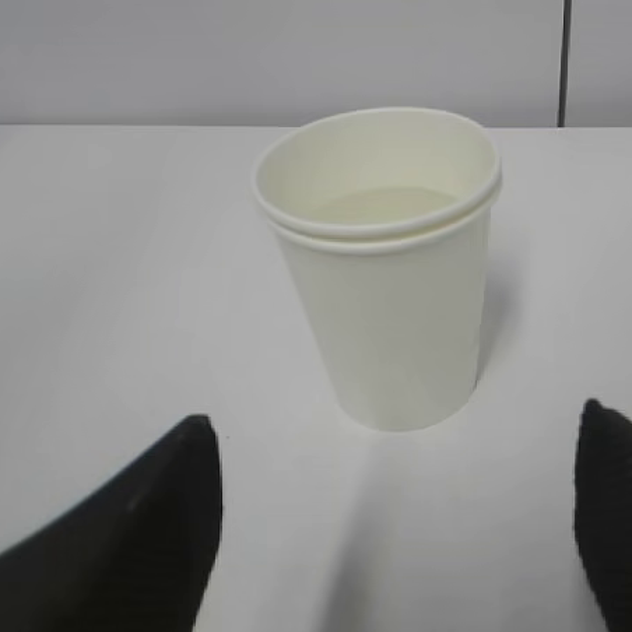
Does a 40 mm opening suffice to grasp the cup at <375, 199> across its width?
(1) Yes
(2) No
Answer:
2
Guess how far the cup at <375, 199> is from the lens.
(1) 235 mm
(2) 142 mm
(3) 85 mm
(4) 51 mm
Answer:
1
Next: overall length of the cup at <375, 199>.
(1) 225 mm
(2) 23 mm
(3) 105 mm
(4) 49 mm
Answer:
3
